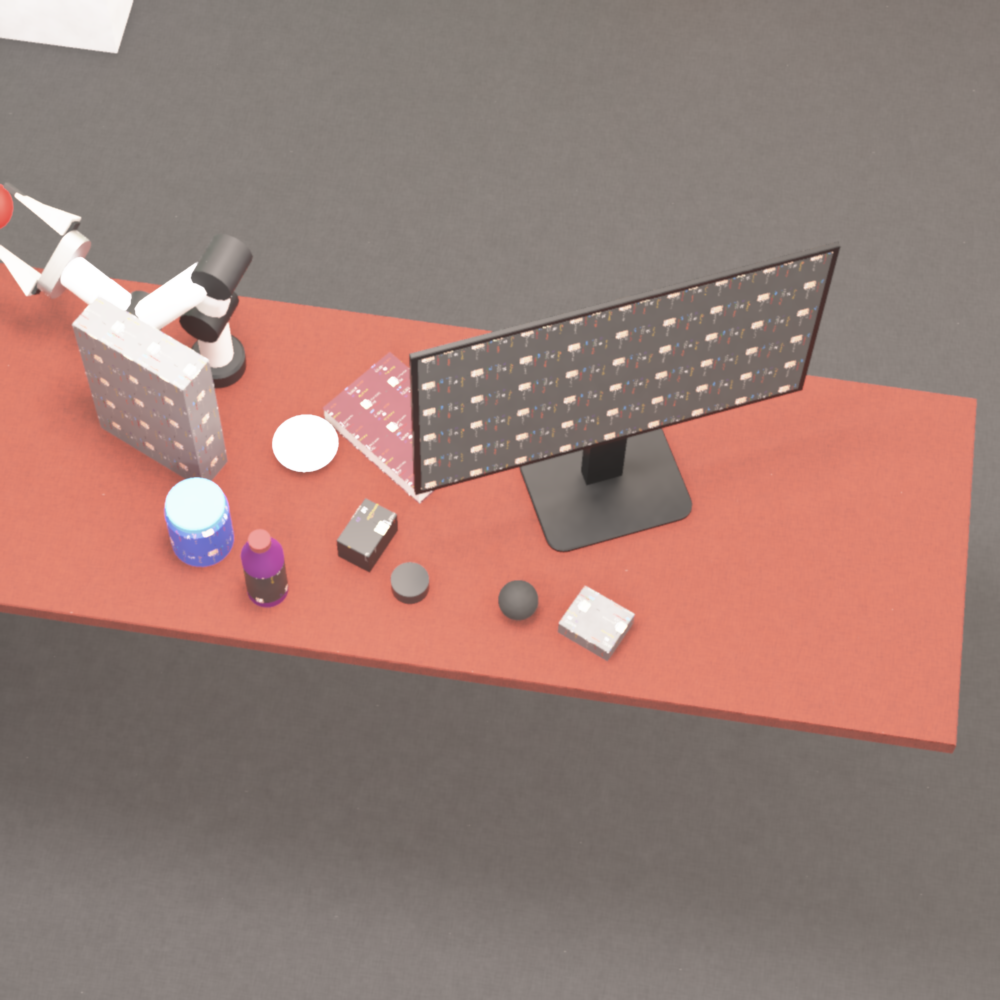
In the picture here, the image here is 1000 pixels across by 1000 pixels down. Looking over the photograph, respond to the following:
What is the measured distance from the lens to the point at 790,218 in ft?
14.27

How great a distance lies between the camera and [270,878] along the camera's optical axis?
3689 mm

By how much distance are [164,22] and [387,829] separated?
182.3cm

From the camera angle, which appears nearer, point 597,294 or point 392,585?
point 392,585

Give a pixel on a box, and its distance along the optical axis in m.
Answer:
[596,623], 3.047 m

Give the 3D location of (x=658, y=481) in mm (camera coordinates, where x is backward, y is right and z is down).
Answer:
(-3180, 228, -27)

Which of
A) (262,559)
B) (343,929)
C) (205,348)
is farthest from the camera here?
(343,929)

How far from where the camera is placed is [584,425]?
3.00 meters

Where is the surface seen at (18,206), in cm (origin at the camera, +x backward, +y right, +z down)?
(-433.4, -94.5, -57.6)

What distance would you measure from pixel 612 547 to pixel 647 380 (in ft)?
0.99

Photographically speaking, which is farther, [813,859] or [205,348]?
[813,859]

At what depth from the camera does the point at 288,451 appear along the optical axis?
320.0 centimetres

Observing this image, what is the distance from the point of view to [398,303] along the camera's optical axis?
424.0 cm

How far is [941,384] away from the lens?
4.17 meters

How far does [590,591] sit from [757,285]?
516mm

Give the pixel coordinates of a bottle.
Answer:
[264,569]

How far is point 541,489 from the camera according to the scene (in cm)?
317.1

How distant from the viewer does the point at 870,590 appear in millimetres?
3113

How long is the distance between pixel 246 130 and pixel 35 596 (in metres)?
1.61
